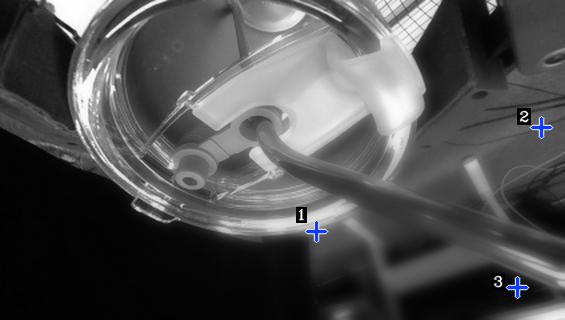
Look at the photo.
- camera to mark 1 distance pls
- About 6.2 ft.
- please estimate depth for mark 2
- About 4.5 ft.
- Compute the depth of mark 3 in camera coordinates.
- About 4.8 ft.
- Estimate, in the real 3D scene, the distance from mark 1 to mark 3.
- About 3.6 ft.
